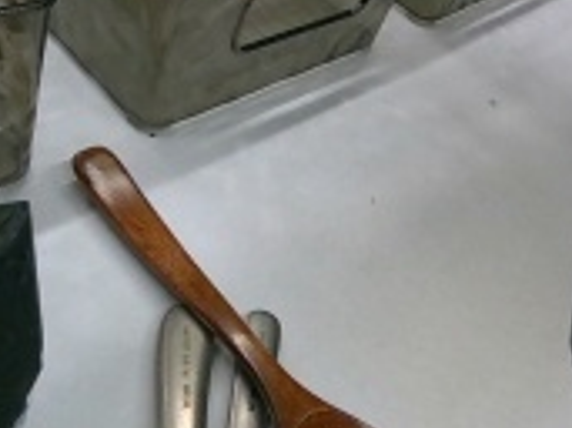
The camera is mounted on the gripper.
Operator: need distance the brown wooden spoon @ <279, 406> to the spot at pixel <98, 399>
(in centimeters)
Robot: About 5.3 cm
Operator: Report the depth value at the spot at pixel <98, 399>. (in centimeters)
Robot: About 21.1 cm
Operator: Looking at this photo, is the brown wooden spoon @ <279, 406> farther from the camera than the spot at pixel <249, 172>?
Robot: No
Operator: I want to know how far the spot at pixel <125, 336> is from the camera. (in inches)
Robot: About 8.9 in
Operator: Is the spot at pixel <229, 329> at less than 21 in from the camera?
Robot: Yes
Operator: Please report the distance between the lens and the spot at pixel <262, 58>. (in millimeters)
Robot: About 299 mm
